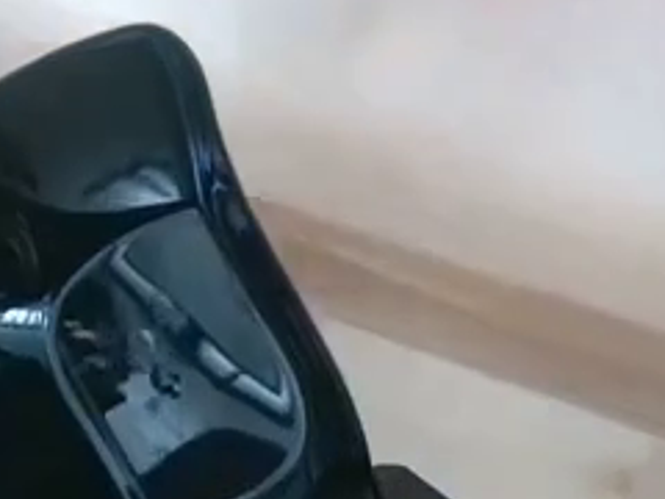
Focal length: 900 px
estimated depth of the leaf-shaped plate seen at [90, 356]	11.8 centimetres
camera depth of pixel [203, 381]	11.4 centimetres
depth reading for pixel [602, 403]	18.1 centimetres
pixel [583, 98] depth	17.2 centimetres
further back: pixel [156, 51] or pixel [458, 54]	Pixel [458, 54]
range the leaf-shaped plate seen at [90, 356] to pixel [602, 403]	10.9 centimetres
farther of pixel [394, 439] and pixel [120, 101]	Pixel [394, 439]
